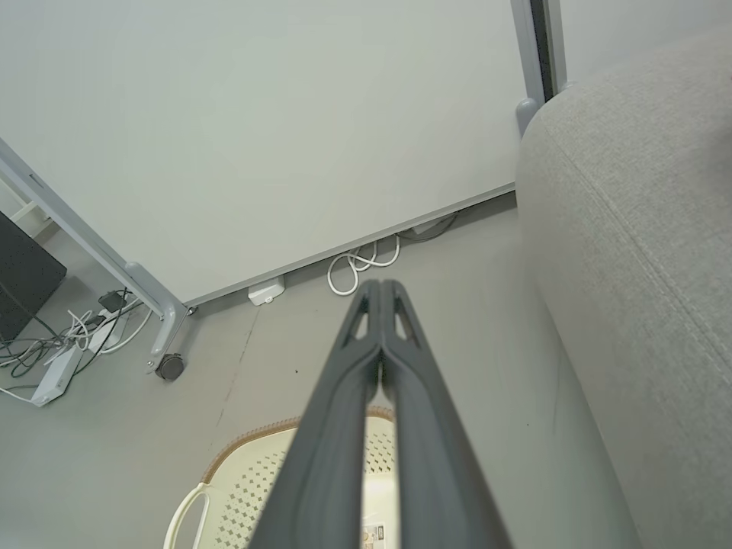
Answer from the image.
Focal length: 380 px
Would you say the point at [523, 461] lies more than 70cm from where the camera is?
nope

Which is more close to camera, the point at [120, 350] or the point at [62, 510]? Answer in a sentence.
The point at [62, 510] is in front.

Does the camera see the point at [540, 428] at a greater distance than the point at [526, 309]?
nope

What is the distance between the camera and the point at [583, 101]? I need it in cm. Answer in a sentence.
I'd say 37.2cm.

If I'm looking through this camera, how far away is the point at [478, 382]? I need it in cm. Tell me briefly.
Around 58.4cm.

